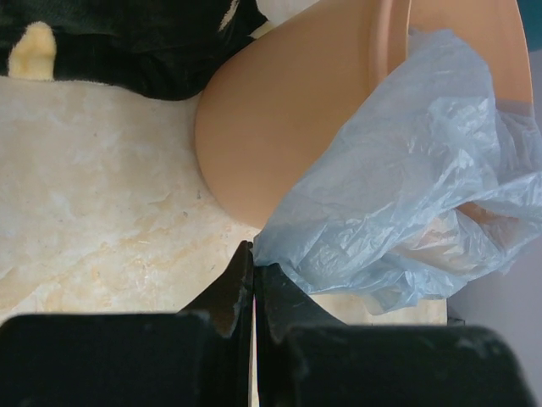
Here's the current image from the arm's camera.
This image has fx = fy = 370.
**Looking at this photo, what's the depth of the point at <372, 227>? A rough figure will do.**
0.12 m

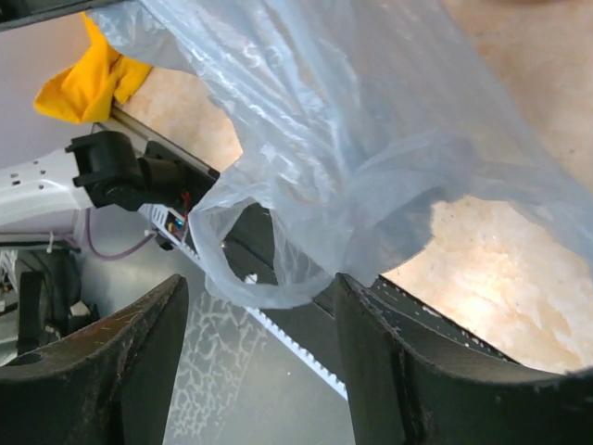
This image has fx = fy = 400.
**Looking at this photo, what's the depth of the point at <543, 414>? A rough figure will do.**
0.04 m

